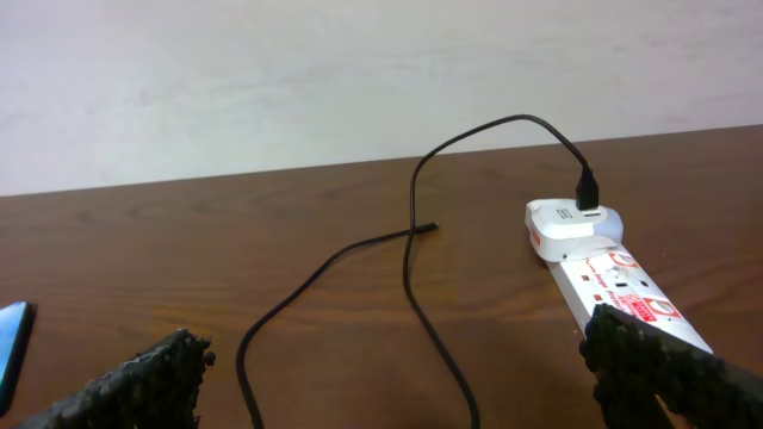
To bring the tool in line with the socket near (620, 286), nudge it right.
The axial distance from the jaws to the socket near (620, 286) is 170 millimeters.
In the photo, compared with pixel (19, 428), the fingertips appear higher.
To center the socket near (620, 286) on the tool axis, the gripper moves 182 millimeters right and 100 millimeters down.
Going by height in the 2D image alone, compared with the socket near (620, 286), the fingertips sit lower.
